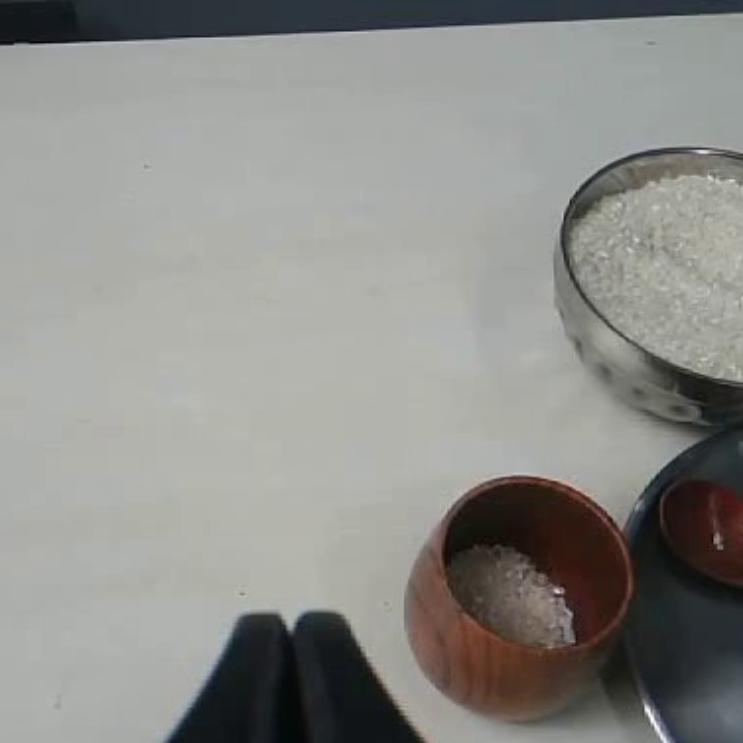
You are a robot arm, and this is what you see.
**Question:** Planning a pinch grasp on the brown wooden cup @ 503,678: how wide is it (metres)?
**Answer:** around 0.070 metres

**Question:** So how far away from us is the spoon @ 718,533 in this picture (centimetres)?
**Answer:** around 41.2 centimetres

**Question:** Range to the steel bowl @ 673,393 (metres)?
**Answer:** around 0.403 metres

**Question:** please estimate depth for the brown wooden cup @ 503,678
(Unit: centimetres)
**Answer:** around 32.6 centimetres

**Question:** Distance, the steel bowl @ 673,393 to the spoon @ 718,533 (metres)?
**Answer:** around 0.064 metres

